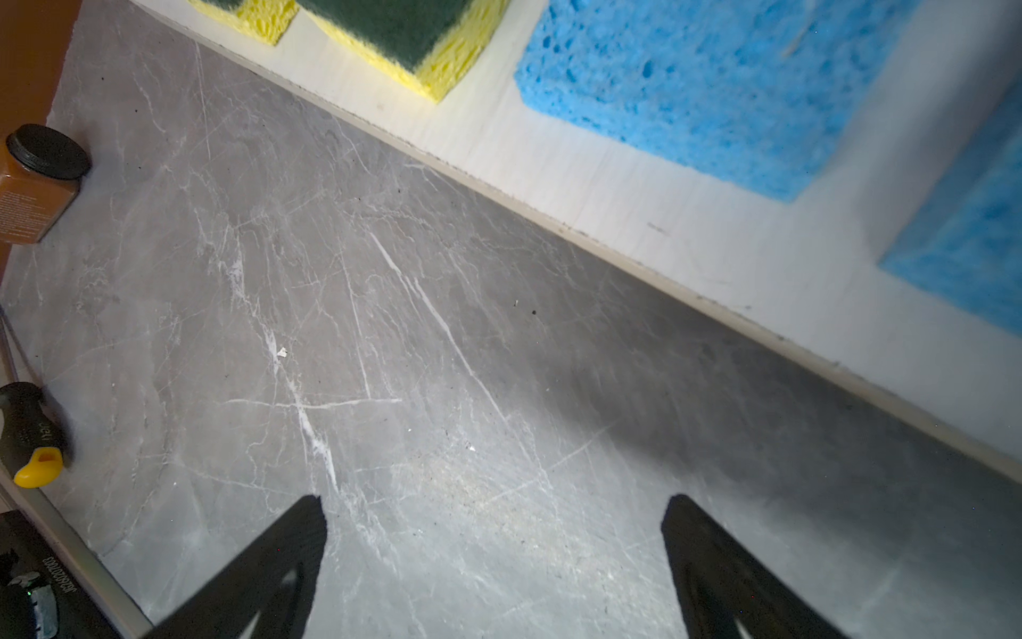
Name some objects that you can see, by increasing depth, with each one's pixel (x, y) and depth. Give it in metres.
blue sponge: [755, 95], 0.076 m
white shelf board: [802, 279], 0.082 m
green and yellow sponge: [427, 47], 0.102 m

